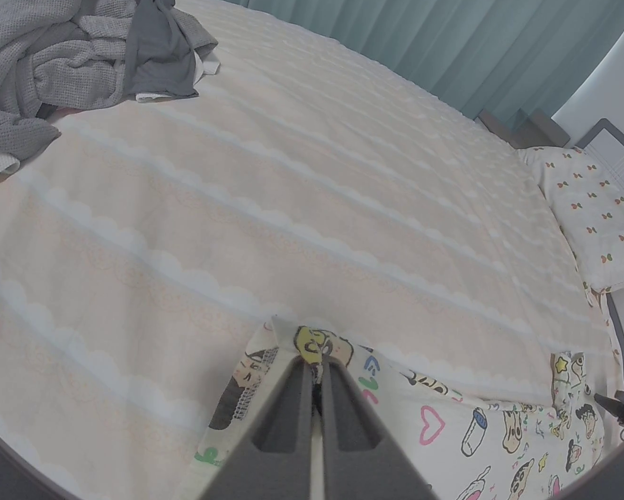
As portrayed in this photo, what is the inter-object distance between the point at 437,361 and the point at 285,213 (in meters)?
0.18

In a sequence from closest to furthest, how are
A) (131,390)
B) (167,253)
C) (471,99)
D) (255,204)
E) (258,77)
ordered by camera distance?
(131,390) → (167,253) → (255,204) → (258,77) → (471,99)

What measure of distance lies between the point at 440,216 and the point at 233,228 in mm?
257

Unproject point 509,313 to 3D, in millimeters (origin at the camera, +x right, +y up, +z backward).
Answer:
(246, -84, -253)

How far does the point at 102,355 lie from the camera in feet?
0.36

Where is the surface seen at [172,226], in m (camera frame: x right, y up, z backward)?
(-0.103, 0.016, -0.167)

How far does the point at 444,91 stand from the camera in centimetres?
97.5

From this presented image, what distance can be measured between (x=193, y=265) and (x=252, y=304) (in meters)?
0.05

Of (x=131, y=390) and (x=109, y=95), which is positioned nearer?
(x=131, y=390)

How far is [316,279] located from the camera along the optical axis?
0.19 metres

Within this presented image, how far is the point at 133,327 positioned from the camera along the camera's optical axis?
12.5cm

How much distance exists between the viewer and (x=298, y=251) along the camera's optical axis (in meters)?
0.20

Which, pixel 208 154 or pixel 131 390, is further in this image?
pixel 208 154

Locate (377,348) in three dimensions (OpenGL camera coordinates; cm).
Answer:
(4.8, -7.4, -17.5)

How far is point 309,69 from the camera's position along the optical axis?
425 millimetres

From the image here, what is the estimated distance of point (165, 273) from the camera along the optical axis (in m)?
0.15

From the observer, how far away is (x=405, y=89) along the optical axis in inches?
23.98

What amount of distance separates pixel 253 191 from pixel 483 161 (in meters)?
0.62

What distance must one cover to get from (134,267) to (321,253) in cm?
14.0

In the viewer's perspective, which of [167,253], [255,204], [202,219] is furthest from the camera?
[255,204]

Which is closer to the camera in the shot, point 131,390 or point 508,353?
point 131,390

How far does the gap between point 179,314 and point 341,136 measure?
0.29m

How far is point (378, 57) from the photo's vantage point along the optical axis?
90.6 cm
